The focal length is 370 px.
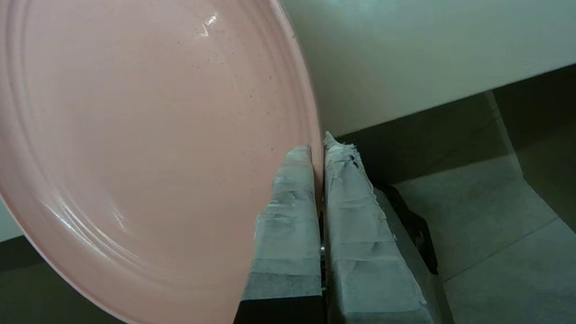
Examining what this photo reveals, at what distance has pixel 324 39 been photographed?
8.05 inches

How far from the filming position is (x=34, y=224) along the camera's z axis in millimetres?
195

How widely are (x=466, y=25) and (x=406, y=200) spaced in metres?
1.069

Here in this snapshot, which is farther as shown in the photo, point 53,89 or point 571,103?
point 571,103

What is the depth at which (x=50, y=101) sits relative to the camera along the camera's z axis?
0.187 metres

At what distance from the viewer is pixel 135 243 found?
193 millimetres

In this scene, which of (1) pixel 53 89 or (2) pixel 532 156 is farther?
(2) pixel 532 156

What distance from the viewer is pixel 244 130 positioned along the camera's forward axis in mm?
158

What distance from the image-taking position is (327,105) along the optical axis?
0.214 meters

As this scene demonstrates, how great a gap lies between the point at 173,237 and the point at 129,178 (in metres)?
0.039

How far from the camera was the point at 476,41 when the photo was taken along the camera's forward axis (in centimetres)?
18.4

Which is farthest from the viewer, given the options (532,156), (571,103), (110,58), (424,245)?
(424,245)

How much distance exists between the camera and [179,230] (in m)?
0.185

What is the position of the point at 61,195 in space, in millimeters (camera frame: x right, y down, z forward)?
(-125, 19, 200)

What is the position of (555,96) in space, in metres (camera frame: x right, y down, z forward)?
(0.384, -0.094, 0.522)

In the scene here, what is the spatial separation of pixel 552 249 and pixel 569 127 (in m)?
0.783

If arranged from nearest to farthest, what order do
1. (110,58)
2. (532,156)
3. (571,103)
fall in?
(110,58) → (571,103) → (532,156)

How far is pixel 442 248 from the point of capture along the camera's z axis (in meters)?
1.201

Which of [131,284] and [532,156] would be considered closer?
[131,284]

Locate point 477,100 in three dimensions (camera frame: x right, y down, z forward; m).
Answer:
(0.534, -0.173, 1.034)

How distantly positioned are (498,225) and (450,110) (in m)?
0.398

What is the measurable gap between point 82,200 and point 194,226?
0.069 meters

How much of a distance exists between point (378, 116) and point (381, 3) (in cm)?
5.9
